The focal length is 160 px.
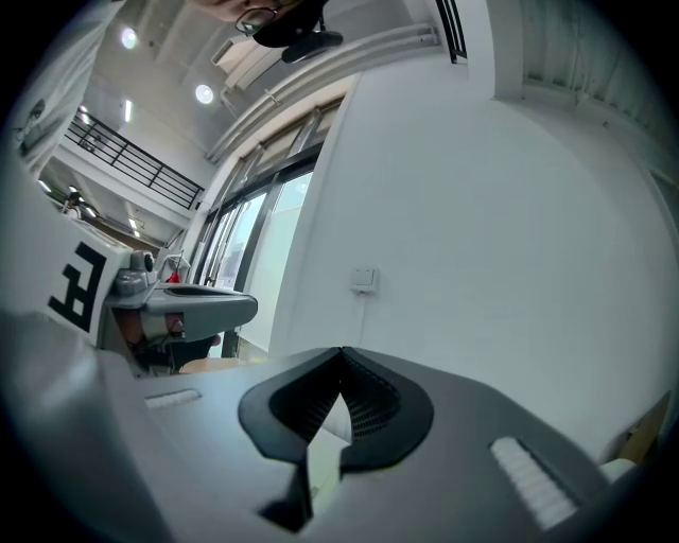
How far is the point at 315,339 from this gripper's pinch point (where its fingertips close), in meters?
0.47

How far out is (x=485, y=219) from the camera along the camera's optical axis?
1.269ft

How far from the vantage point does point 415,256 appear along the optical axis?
465mm

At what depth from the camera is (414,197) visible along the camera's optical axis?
1.716 ft

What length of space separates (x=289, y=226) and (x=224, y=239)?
1.25m

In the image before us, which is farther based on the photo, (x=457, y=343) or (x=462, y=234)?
(x=462, y=234)

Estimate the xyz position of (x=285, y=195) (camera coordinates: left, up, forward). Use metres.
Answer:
(0.614, 0.790, 1.604)

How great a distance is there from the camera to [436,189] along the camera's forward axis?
49.2 centimetres

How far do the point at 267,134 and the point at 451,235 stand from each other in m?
4.42

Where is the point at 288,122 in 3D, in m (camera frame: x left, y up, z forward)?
(1.156, 3.102, 2.610)

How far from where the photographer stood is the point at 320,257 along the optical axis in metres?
0.63

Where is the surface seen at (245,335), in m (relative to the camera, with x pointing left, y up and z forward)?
(0.840, -0.586, 1.209)

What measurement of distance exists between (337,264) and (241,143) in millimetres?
4865

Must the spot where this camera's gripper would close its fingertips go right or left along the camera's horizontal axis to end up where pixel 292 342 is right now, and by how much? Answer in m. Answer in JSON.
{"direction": "left", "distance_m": 0.183}

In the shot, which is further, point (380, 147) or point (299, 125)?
point (299, 125)

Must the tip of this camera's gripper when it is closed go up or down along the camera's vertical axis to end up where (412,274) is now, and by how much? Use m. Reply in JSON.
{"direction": "up", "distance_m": 0.035}

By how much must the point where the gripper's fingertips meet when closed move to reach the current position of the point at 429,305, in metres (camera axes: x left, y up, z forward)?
(-0.246, -0.051, 0.299)

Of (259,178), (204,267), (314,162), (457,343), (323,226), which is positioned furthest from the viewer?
(204,267)

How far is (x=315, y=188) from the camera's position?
30.57 inches

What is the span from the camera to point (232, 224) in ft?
6.32

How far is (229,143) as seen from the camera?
10.720 feet

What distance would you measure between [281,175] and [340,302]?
183.0 centimetres

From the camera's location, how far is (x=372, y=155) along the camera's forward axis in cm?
69.0

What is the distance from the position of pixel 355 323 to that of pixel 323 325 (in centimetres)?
12.2

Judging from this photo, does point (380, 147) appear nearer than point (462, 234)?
No

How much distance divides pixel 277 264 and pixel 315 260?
75.6 cm

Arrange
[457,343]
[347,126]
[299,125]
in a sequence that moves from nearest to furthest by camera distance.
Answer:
[457,343] < [347,126] < [299,125]
